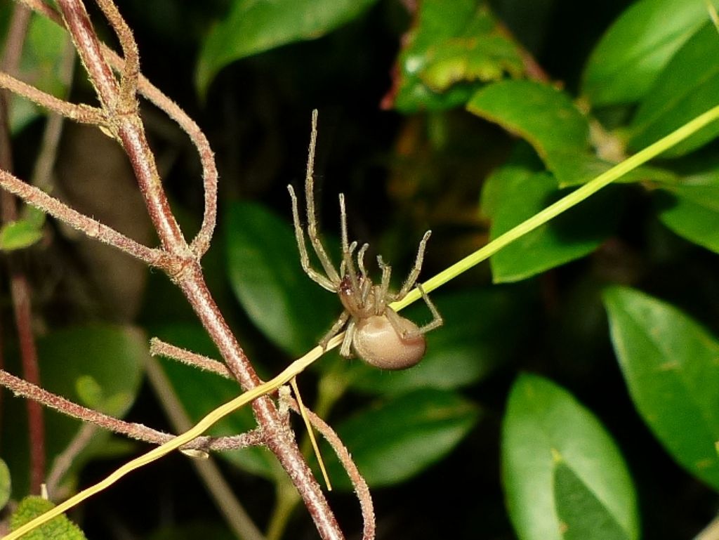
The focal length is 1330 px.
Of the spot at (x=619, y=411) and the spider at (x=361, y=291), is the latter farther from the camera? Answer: No
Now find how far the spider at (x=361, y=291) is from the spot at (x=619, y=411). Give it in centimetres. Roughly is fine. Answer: About 6 cm
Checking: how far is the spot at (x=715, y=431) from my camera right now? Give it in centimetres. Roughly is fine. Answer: About 11 cm
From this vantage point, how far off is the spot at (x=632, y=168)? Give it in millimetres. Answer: About 103 mm
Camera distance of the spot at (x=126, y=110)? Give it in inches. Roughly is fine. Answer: About 4 in
